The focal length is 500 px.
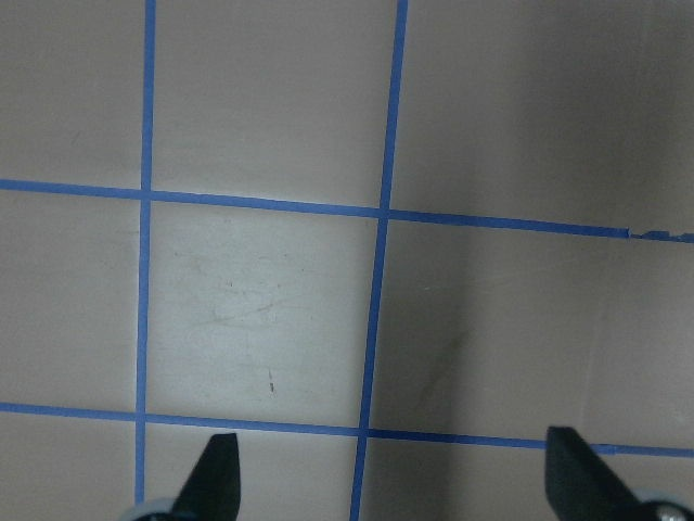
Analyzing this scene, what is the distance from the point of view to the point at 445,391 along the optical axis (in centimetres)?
54.3

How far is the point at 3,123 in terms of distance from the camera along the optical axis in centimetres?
49.0

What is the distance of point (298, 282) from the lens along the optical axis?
521 mm

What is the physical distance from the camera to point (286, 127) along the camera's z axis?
0.496 meters

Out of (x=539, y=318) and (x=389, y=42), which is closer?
(x=389, y=42)

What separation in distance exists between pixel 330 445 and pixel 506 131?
0.379 meters

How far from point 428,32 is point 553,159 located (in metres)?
0.176

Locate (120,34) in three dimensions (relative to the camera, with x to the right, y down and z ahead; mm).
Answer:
(-221, -216, 479)

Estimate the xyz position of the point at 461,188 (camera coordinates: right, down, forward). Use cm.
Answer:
(11.1, -7.2, 50.8)

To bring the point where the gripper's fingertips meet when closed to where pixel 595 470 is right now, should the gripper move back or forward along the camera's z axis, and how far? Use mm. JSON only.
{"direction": "back", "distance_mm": 41}

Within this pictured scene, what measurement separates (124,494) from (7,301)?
244 millimetres

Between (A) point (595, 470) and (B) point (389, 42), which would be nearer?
(A) point (595, 470)

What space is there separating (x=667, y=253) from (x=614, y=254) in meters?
0.057

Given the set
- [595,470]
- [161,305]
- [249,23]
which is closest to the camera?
[595,470]

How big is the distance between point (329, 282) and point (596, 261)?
11.05 inches

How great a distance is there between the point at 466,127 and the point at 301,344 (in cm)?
27.9

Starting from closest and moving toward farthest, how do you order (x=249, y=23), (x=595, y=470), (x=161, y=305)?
(x=595, y=470) < (x=249, y=23) < (x=161, y=305)

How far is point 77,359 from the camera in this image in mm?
529

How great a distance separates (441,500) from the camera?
1.849ft

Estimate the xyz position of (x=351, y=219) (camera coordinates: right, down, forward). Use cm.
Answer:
(0.0, -4.0, 51.1)

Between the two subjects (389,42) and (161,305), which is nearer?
(389,42)

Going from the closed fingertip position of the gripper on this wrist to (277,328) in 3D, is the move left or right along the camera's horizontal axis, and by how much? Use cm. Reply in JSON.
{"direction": "left", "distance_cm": 9.0}

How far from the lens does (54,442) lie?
0.544 m

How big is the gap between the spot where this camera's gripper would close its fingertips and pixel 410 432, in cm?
41.4

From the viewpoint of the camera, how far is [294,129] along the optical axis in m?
0.496

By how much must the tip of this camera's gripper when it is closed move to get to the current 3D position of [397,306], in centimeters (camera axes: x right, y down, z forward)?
(3.6, -0.9, 36.6)

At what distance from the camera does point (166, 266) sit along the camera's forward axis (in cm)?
51.6
